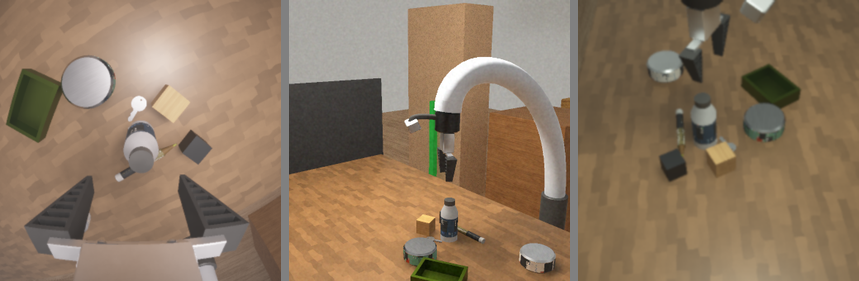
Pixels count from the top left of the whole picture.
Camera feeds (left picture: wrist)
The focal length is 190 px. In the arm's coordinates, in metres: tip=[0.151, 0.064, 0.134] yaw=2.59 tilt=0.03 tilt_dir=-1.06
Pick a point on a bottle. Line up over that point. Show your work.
Bottle: pixel (140, 146)
Where the gripper would land: (137, 151)
Offset right in the picture ≈ 0.004 m
Offset up in the picture ≈ 0.001 m
Picture right, in the arm's axes = (cos(yaw), sin(yaw)) = (cos(2.59), sin(2.59)) = (-0.852, 0.524)
Picture up, in the arm's axes = (-sin(yaw), cos(yaw)) = (-0.524, -0.852)
Move = offset right * picture right + offset up * picture up = 0.004 * (-0.852, 0.524) + 0.001 * (-0.524, -0.852) = (-0.004, 0.001) m
Goal = tip + move = (0.151, 0.064) + (-0.004, 0.001) = (0.147, 0.065) m
Length of the move = sqrt((-0.004)^2 + 0.001^2) = 0.004 m
Lined up to begin with (within 0.02 m)? 0.004 < 0.02, so yes
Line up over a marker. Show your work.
Marker: pixel (128, 171)
Where the gripper would land: (137, 151)
Offset right in the picture ≈ -0.018 m
Offset up in the picture ≈ -0.081 m
Picture right, in the arm's axes = (cos(yaw), sin(yaw)) = (cos(2.59), sin(2.59)) = (-0.852, 0.524)
Picture up, in the arm's axes = (-sin(yaw), cos(yaw)) = (-0.524, -0.852)
Move = offset right * picture right + offset up * picture up = -0.018 * (-0.852, 0.524) + (-0.081) * (-0.524, -0.852) = (0.058, 0.060) m
Goal = tip + move = (0.151, 0.064) + (0.058, 0.060) = (0.209, 0.124) m
Length of the move = sqrt(0.058^2 + 0.060^2) = 0.083 m
Lined up to begin with (within 0.02 m)? 0.083 >= 0.02, so no
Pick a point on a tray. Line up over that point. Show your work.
Tray: pixel (34, 104)
Where the gripper would land: (137, 151)
Offset right in the picture ≈ -0.192 m
Offset up in the picture ≈ 0.050 m
Picture right, in the arm's axes = (cos(yaw), sin(yaw)) = (cos(2.59), sin(2.59)) = (-0.852, 0.524)
Picture up, in the arm's axes = (-sin(yaw), cos(yaw)) = (-0.524, -0.852)
Move = offset right * picture right + offset up * picture up = -0.192 * (-0.852, 0.524) + 0.050 * (-0.524, -0.852) = (0.137, -0.143) m
Goal = tip + move = (0.151, 0.064) + (0.137, -0.143) = (0.288, -0.079) m
Length of the move = sqrt(0.137^2 + (-0.143)^2) = 0.198 m
Lined up to begin with (within 0.02 m)? 0.198 >= 0.02, so no
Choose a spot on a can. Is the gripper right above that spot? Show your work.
Can: pixel (87, 82)
Where the gripper would land: (137, 151)
Offset right in the picture ≈ -0.075 m
Offset up in the picture ≈ 0.080 m
Picture right, in the arm's axes = (cos(yaw), sin(yaw)) = (cos(2.59), sin(2.59)) = (-0.852, 0.524)
Picture up, in the arm's axes = (-sin(yaw), cos(yaw)) = (-0.524, -0.852)
Move = offset right * picture right + offset up * picture up = -0.075 * (-0.852, 0.524) + 0.080 * (-0.524, -0.852) = (0.022, -0.107) m
Goal = tip + move = (0.151, 0.064) + (0.022, -0.107) = (0.173, -0.043) m
Length of the move = sqrt(0.022^2 + (-0.107)^2) = 0.109 m
Lined up (within 0.02 m)? 0.109 >= 0.02, so no
